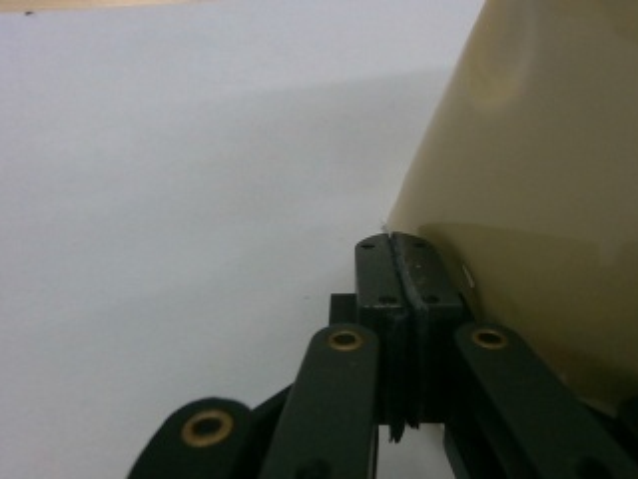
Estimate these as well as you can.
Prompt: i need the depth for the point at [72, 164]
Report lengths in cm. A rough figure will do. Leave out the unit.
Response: 16

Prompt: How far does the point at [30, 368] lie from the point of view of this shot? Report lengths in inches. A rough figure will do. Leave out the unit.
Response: 5

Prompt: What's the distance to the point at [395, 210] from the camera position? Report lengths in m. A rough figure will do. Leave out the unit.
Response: 0.15

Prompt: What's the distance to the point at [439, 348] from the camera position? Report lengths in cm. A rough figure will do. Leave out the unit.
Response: 8

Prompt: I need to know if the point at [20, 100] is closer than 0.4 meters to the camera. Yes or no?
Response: Yes

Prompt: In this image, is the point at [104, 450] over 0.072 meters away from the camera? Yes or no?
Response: Yes

